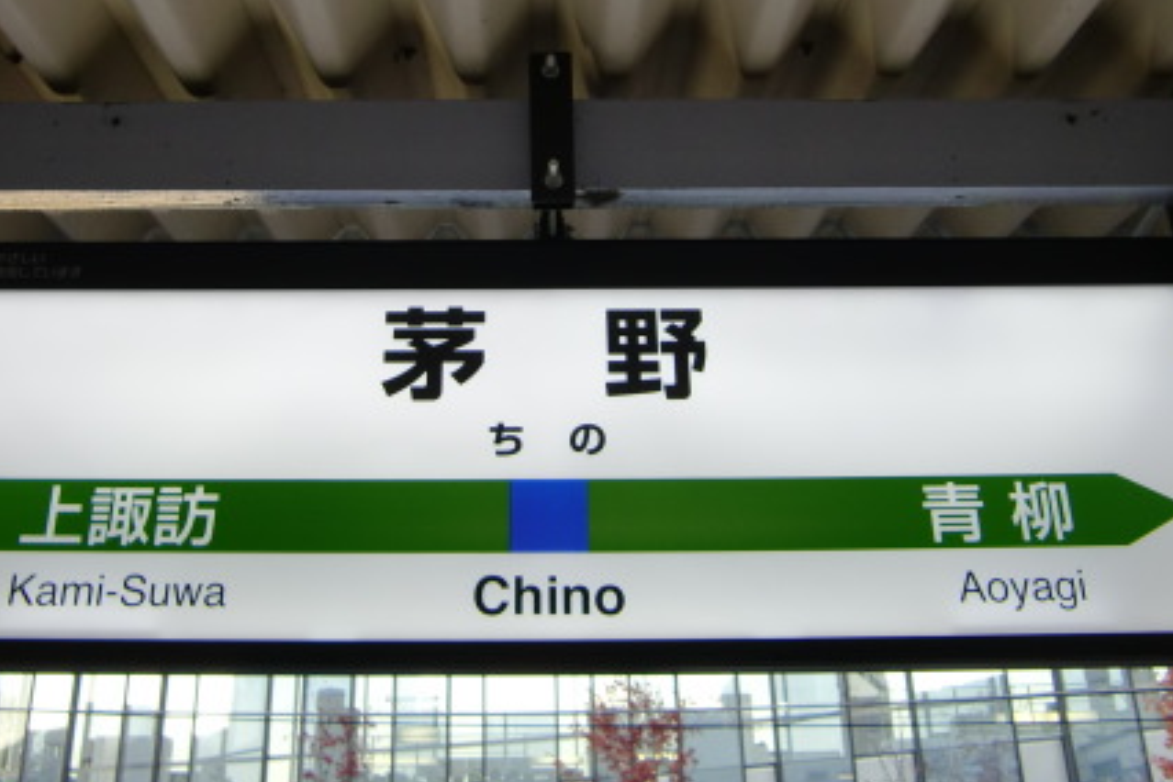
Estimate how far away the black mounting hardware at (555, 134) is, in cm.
198.1
